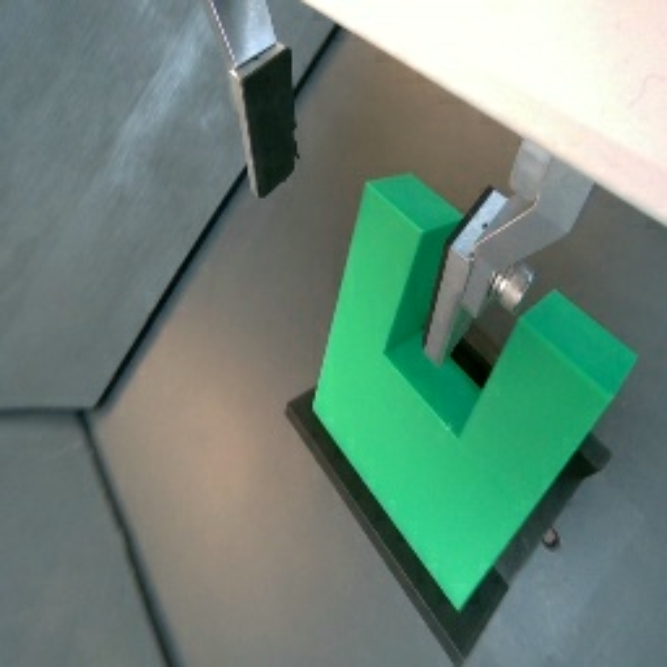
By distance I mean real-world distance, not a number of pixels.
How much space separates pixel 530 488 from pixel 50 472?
32.9cm

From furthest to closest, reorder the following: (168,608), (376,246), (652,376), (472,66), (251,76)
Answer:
(168,608), (652,376), (376,246), (251,76), (472,66)

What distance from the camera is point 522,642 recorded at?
18.6cm

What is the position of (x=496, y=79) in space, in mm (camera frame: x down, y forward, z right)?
(-29, 62, 26)

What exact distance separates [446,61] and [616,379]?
0.09 m

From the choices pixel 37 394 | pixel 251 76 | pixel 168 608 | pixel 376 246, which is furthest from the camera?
pixel 37 394

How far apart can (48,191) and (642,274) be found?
378mm

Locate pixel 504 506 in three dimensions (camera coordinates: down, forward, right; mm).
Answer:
(47, 145, 64)

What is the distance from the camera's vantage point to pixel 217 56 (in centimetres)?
29.9

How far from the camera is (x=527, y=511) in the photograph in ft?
0.45

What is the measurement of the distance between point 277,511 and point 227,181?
0.616 ft

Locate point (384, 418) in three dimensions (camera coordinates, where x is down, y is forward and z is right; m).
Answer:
(0.029, 0.181, 0.026)

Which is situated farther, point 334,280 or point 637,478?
point 334,280

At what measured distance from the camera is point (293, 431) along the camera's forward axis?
258 millimetres

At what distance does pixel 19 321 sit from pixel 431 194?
314 millimetres

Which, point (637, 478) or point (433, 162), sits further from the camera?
point (433, 162)

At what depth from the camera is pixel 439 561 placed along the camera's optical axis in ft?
0.57

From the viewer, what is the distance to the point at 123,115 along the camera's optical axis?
0.30 meters

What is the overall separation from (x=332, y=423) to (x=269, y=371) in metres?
0.08

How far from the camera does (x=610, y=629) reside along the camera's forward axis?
0.570ft

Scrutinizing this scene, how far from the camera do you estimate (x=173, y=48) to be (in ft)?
0.96

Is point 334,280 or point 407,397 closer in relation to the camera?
point 407,397

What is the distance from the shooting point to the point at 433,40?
0.07m
